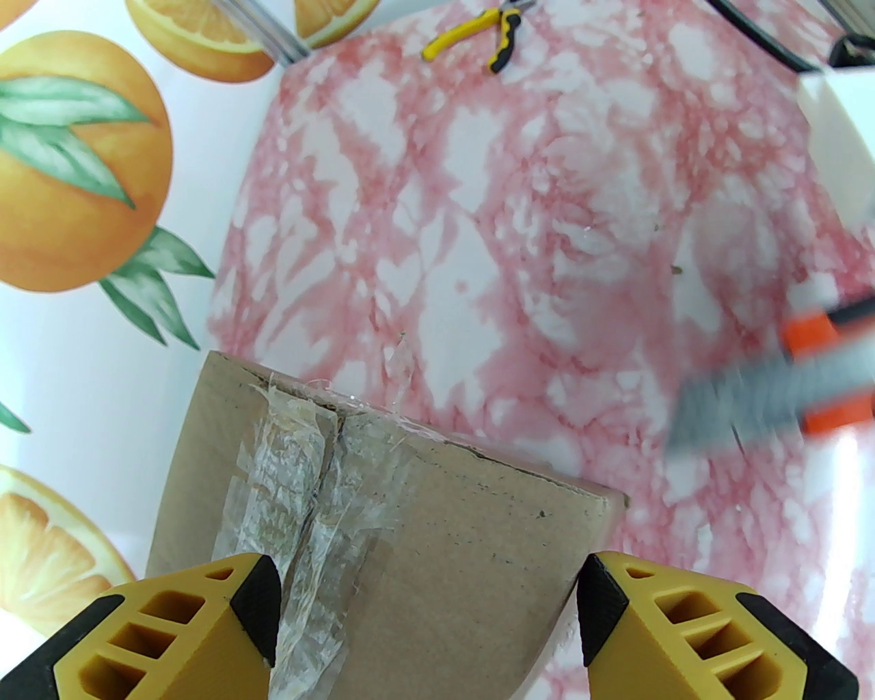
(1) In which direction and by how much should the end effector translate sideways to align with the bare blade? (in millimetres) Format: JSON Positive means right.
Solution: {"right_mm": 182}
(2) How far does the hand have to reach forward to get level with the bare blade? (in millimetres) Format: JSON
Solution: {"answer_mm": 100}
